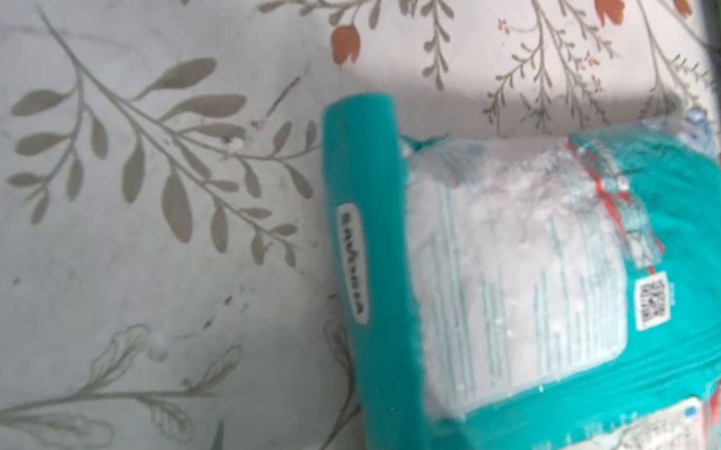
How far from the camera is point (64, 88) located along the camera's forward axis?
0.10 meters

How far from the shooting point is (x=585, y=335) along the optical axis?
0.314 feet

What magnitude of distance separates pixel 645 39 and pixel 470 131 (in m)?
0.09

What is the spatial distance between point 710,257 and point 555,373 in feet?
0.21

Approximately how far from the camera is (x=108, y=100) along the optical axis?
104 mm

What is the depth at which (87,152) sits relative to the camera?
0.333ft

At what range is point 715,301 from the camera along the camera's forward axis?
0.370 feet

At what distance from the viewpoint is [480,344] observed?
8.8 centimetres

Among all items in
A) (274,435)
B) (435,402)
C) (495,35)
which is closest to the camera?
(435,402)

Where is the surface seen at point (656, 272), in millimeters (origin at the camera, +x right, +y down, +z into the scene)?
(77, 12, 105)

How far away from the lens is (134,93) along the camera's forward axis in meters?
0.10

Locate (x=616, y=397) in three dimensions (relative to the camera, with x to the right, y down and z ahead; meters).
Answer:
(0.063, 0.040, 0.099)

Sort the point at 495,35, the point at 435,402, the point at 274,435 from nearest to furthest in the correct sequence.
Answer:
the point at 435,402, the point at 274,435, the point at 495,35

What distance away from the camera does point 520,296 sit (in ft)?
0.30

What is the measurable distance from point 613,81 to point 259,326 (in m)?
0.14

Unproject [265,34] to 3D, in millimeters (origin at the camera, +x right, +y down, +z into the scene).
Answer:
(-22, -43, 114)

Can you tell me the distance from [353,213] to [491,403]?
4.7 centimetres

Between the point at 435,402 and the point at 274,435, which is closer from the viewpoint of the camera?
the point at 435,402

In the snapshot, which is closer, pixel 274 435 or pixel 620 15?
pixel 274 435

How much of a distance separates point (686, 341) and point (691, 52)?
122 millimetres

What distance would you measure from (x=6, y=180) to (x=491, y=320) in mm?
99

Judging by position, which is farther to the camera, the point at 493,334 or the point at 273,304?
the point at 273,304

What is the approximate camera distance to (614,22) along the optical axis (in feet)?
0.50
